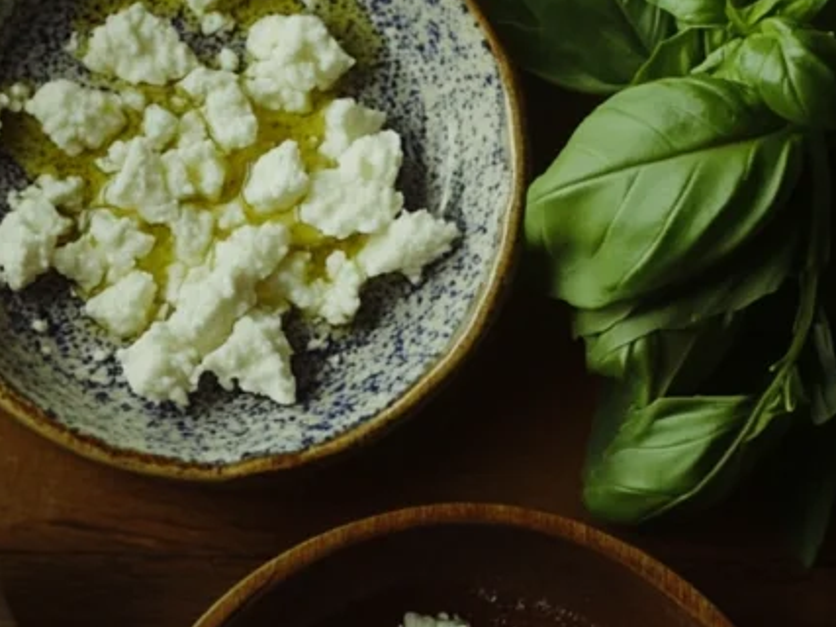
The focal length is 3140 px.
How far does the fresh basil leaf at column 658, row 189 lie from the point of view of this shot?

around 19.5 inches

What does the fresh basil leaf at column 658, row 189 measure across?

around 1.2 inches

